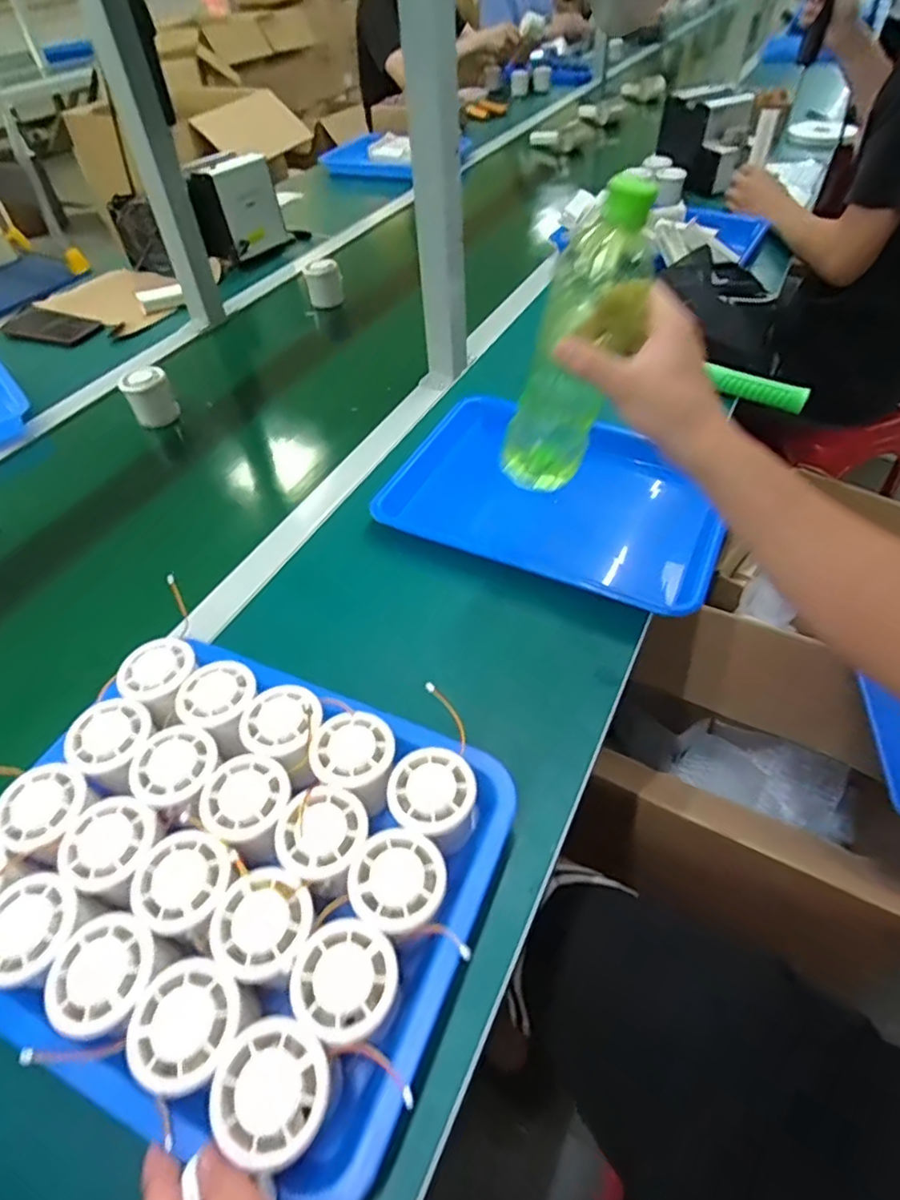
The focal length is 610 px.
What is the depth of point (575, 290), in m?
0.428
